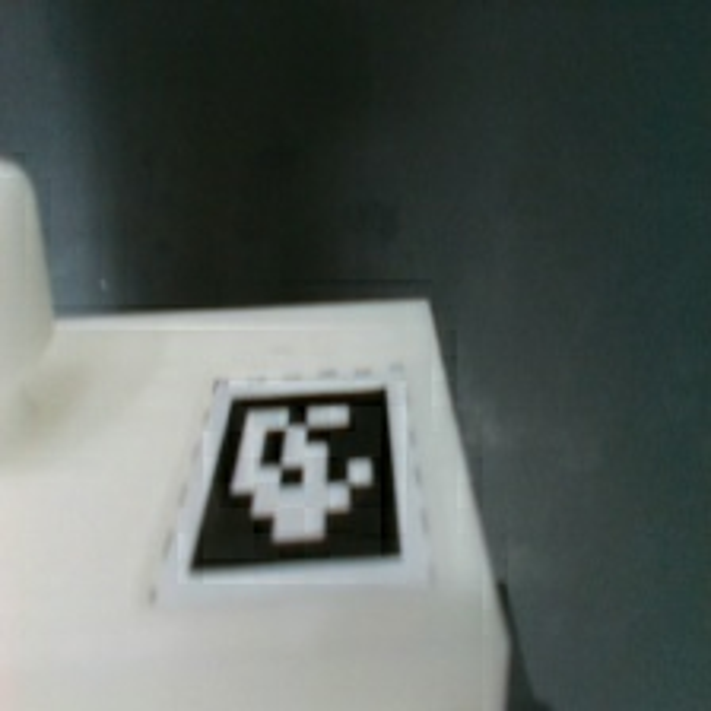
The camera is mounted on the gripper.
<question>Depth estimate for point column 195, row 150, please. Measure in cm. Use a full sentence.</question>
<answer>In this image, the depth of point column 195, row 150 is roughly 12.6 centimeters.</answer>
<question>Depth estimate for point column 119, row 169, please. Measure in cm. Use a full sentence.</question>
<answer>In this image, the depth of point column 119, row 169 is roughly 12.7 centimeters.</answer>
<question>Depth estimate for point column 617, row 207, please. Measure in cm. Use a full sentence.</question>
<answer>In this image, the depth of point column 617, row 207 is roughly 13.4 centimeters.</answer>
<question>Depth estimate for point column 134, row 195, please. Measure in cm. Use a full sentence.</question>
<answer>In this image, the depth of point column 134, row 195 is roughly 12.8 centimeters.</answer>
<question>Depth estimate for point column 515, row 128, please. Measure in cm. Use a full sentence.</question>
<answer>In this image, the depth of point column 515, row 128 is roughly 12.9 centimeters.</answer>
